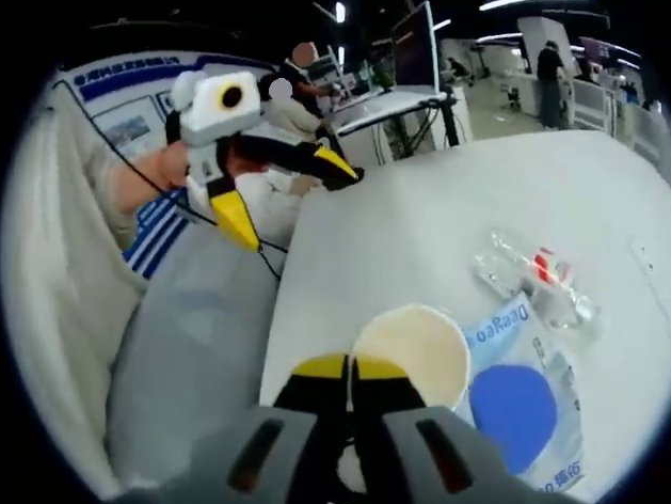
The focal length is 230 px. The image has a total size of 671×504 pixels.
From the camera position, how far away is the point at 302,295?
0.320 meters

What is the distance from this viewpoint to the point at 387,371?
0.089 m

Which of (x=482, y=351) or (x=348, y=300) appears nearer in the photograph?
(x=482, y=351)

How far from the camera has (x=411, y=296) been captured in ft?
0.807

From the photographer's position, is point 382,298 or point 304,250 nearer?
point 382,298

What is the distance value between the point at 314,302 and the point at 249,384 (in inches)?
6.19

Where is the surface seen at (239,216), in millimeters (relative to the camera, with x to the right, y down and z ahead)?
(-62, -23, 133)

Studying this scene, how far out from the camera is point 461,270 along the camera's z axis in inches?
9.38

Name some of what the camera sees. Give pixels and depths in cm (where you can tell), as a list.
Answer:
- paper cup [413,352]: 10.2 cm
- blue pack [514,408]

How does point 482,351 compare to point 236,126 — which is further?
point 236,126

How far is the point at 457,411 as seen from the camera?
13.2 centimetres

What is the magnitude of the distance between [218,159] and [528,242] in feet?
1.203

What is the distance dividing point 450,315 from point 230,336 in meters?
0.288

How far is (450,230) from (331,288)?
191mm

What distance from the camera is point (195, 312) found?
258mm

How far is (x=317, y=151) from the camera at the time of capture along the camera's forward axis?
0.196 m

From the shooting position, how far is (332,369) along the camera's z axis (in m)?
0.091

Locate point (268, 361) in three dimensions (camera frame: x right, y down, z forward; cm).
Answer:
(-8.9, 14.1, 25.6)
